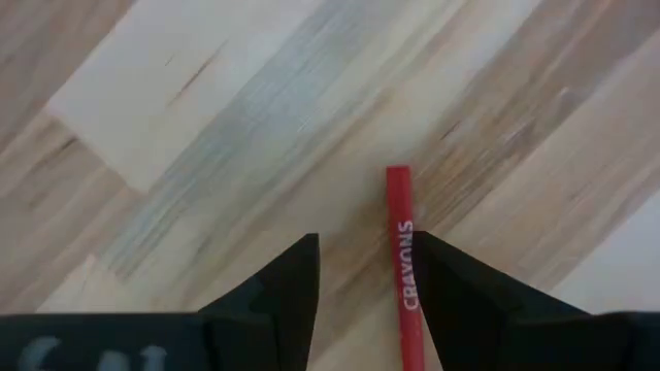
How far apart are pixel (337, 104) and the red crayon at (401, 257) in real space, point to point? 2.2 in.
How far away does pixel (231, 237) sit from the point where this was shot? 4.7 in.
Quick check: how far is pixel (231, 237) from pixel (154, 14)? 3.1 in.
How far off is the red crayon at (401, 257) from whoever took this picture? 4.5 in.
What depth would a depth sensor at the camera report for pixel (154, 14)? 4.3 in.
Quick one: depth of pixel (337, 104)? 4.5 in.
